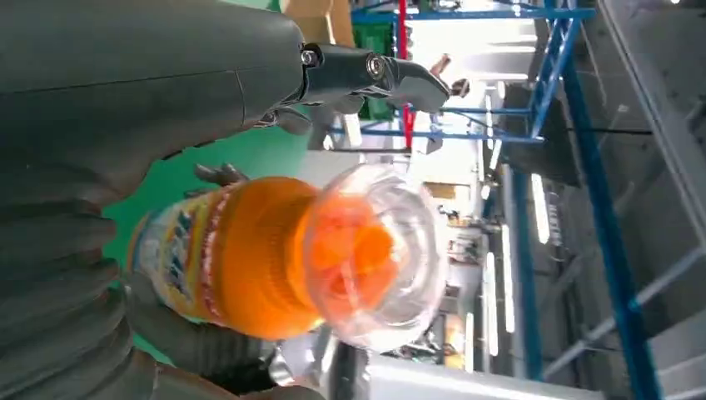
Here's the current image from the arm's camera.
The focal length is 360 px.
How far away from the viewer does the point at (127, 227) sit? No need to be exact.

The point at (127, 227) is at a depth of 44 centimetres.

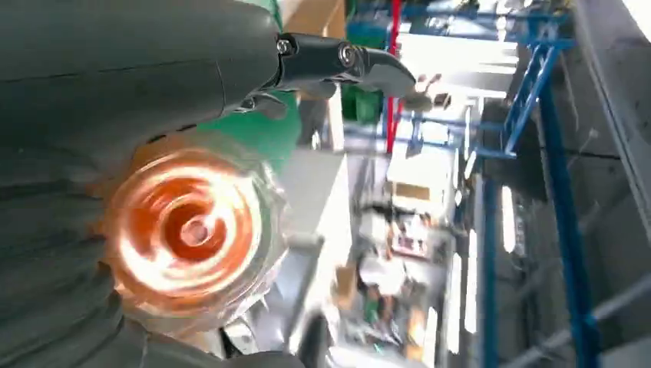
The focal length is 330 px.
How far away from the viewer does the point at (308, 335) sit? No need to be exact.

The point at (308, 335) is at a depth of 161 centimetres.

